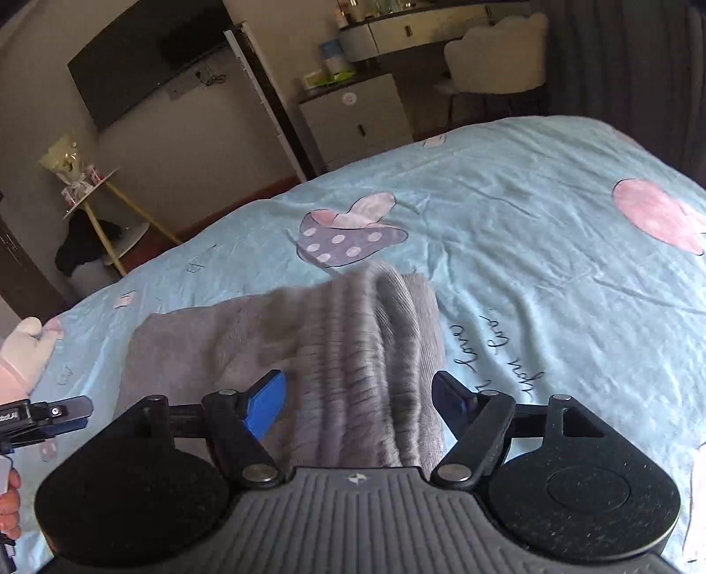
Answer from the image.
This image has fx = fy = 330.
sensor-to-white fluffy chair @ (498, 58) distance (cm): 85
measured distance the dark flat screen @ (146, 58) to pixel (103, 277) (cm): 131
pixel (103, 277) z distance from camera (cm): 159
